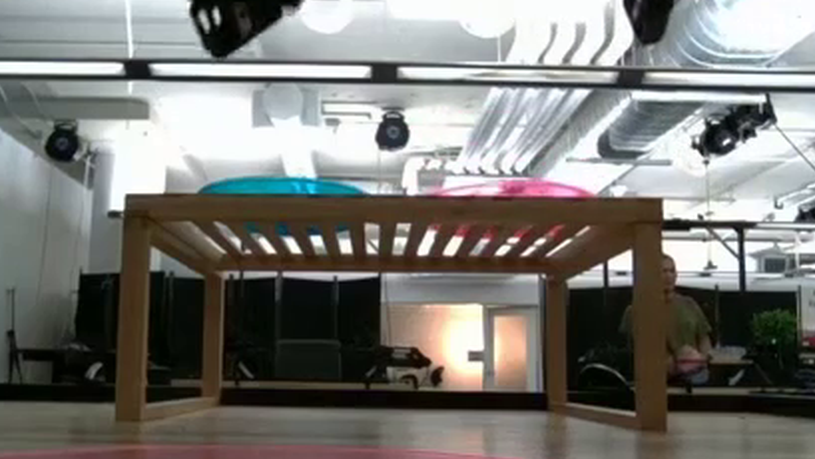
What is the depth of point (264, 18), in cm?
42.4
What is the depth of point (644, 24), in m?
0.49
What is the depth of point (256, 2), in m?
0.43
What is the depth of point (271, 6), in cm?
42.5
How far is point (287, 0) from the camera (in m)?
0.32
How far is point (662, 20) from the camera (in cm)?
48.9
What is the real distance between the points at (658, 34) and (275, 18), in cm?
29.6
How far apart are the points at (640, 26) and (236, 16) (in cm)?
30.5
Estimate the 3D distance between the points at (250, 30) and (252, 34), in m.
0.003
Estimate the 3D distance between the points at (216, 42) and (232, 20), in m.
0.03
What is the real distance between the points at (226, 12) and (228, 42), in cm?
1.8
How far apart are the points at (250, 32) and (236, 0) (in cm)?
2.3
